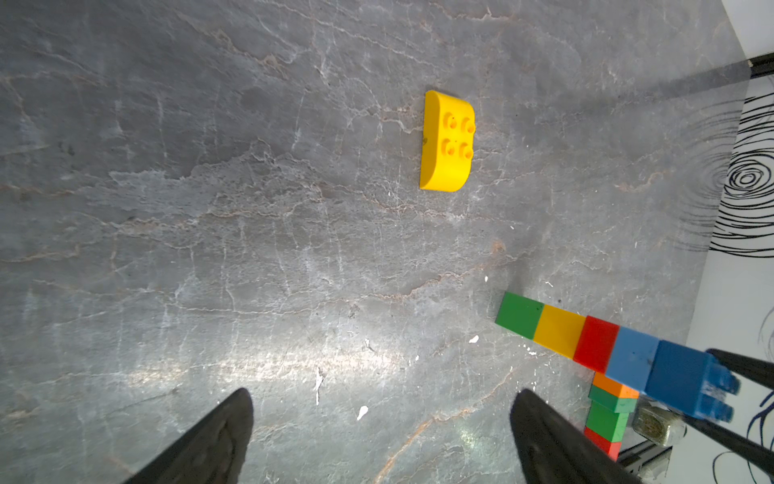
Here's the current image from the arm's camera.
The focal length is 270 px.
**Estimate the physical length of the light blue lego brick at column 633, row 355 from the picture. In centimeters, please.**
Roughly 3.2 centimeters at its longest.

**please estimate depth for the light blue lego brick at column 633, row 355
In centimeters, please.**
About 16.6 centimeters.

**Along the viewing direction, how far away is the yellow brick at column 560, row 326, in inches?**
The camera is 8.3 inches from the yellow brick at column 560, row 326.

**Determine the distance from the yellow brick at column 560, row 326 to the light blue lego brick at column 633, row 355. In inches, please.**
~1.9 inches

